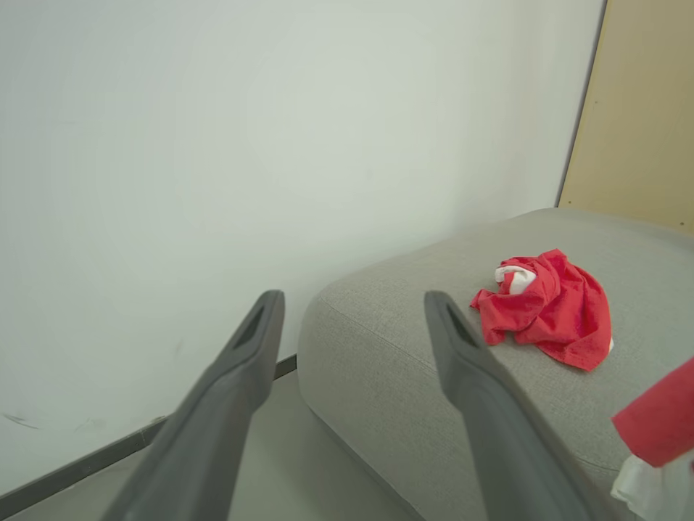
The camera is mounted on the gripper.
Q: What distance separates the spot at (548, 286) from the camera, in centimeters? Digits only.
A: 44.6
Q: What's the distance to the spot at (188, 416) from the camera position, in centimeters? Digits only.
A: 6.6
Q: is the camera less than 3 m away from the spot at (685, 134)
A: yes
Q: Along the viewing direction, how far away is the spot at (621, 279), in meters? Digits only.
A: 0.639
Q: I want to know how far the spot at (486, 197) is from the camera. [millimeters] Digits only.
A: 1358
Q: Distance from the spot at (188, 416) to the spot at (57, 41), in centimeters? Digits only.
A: 66.4
